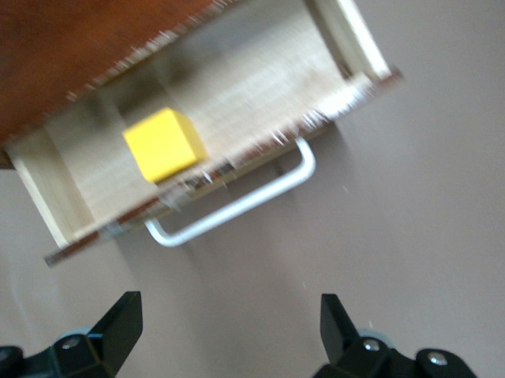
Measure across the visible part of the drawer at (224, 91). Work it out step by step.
Actual size ≈ 32.7 cm
Edges: (31, 196), (361, 18)
Size in the image = √((361 − 31)² + (196 − 18)²) = 375 px
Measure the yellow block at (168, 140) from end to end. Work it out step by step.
Actual size ≈ 5.9 cm
Edges: (135, 157), (193, 128)
Size in the image = √((193 − 135)² + (157 − 128)²) = 65 px
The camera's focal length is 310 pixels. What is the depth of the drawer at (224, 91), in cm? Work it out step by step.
Depth = focal length × actual size / size in the image = 310 × 32.7 / 375 = 27.0 cm
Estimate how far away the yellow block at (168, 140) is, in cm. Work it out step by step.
Depth = focal length × actual size / size in the image = 310 × 5.9 / 65 = 28.1 cm
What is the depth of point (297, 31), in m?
0.286
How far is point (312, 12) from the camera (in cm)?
28.2
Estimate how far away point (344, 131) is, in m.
0.408
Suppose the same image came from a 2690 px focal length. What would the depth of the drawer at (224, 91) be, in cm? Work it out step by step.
Depth = focal length × actual size / size in the image = 2690 × 32.7 / 375 = 234.6 cm
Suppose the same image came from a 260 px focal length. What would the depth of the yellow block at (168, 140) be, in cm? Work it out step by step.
Depth = focal length × actual size / size in the image = 260 × 5.9 / 65 = 23.6 cm
